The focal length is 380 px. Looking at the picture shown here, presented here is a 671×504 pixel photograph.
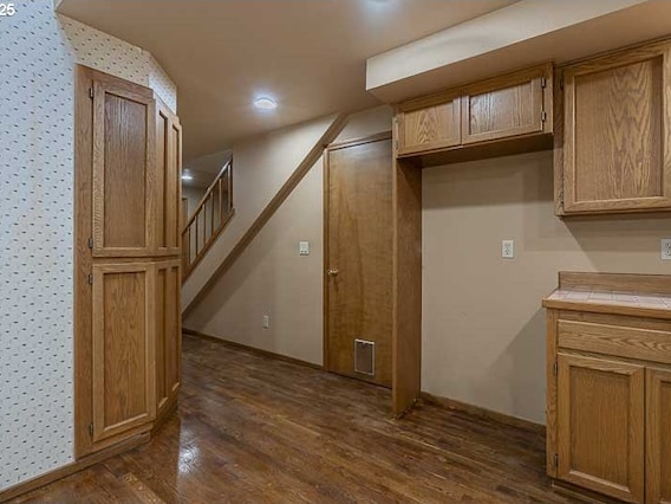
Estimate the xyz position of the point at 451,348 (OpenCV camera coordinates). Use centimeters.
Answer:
(85, 70, 279)

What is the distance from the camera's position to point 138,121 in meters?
2.21

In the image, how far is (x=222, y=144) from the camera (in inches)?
176

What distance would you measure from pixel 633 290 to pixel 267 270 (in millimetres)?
3128

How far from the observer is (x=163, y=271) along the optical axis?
2.46 metres

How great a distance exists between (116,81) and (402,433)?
2.65 m

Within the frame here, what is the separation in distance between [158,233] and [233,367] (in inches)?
72.6

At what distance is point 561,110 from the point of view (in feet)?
6.69

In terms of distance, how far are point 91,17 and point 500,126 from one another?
222cm

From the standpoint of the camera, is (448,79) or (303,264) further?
(303,264)

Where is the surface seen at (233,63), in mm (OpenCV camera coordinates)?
(-654, -1205, 2453)

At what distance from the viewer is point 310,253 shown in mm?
3754

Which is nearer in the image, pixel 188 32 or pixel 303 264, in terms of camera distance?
pixel 188 32

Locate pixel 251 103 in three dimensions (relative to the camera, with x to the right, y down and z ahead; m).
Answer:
(-0.70, -1.22, 3.16)

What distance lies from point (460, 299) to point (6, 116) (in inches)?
109

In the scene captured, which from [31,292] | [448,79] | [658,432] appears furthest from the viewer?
[448,79]

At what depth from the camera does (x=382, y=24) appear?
2.02 metres

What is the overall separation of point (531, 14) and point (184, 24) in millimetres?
1727

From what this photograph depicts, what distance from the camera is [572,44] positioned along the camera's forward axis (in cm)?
183

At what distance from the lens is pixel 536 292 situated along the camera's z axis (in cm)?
242

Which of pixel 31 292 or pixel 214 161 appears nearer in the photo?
pixel 31 292

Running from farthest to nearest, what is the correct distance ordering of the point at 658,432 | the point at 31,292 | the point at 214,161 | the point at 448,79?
the point at 214,161
the point at 448,79
the point at 31,292
the point at 658,432

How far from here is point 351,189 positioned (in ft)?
11.1
